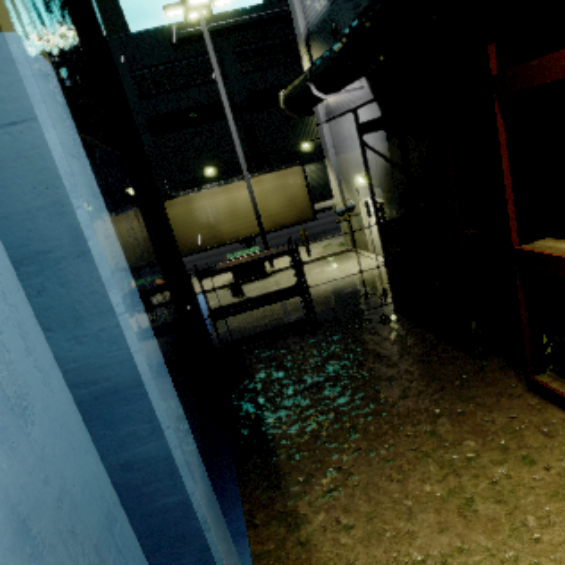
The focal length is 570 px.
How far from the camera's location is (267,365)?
1301cm

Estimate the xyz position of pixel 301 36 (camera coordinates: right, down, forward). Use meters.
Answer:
(0.85, -8.89, 23.38)

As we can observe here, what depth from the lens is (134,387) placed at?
150 inches

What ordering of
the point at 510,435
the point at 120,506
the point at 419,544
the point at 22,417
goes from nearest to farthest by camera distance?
the point at 22,417, the point at 120,506, the point at 419,544, the point at 510,435

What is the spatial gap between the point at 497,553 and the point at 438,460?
2.00m

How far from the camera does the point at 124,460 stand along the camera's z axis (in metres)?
3.86

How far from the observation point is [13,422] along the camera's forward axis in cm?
275

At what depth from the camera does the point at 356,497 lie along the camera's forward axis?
692 cm

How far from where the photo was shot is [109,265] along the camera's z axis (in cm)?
381

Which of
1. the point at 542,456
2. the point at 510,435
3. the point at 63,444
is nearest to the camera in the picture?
the point at 63,444

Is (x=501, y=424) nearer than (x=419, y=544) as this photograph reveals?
No

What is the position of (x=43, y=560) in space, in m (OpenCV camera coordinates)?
(-1.06, 1.25, 2.47)

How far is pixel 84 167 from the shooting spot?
4230mm

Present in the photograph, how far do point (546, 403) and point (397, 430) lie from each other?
2.21 meters

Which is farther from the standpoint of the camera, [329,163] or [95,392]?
[329,163]

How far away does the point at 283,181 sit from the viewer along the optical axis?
28.8 metres

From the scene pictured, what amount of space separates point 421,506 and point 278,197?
23.5m

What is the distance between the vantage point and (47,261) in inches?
143

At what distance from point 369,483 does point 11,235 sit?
5340 millimetres

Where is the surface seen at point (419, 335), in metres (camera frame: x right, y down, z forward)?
(3.00, 1.20, 12.22)

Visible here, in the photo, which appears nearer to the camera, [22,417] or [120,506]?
[22,417]

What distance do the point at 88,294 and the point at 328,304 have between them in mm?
13472

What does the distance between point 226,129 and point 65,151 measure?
152 feet
